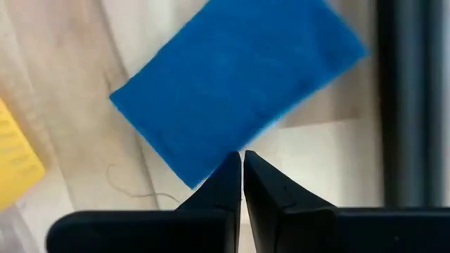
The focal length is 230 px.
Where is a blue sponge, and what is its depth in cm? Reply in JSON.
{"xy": [258, 51], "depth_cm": 11.5}
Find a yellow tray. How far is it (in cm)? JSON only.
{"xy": [22, 171], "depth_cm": 12.7}
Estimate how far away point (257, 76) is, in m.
0.12
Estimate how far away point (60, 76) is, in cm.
13.0
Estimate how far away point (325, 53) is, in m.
0.11
